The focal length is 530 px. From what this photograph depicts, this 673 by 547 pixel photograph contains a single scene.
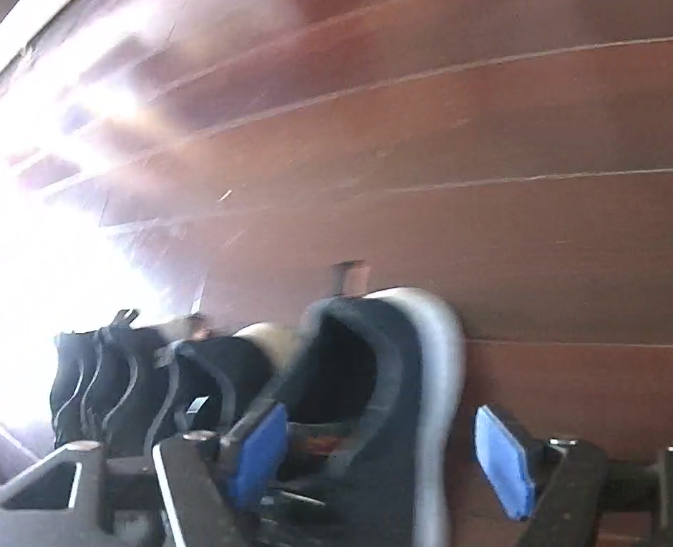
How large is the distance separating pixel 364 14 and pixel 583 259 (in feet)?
0.819

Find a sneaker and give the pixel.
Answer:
[377, 418]

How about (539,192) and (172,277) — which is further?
(172,277)

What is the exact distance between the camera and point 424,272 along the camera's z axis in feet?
0.976

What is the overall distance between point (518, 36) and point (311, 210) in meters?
0.178

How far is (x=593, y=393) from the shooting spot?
23.9 cm

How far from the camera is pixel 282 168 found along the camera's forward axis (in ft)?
1.220

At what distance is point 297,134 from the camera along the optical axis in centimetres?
37.4

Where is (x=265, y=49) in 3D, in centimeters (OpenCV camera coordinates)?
(-6.2, -18.8, 41.9)

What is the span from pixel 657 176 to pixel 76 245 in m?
0.505

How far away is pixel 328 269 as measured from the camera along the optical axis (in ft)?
1.076

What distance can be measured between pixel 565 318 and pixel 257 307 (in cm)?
19.0

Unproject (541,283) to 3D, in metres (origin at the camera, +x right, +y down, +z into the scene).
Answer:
(0.108, 0.005, 0.266)

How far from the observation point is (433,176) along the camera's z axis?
0.314 metres

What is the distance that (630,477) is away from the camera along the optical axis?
75 mm

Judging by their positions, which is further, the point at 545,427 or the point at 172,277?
the point at 172,277

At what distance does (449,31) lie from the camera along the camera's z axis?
333mm
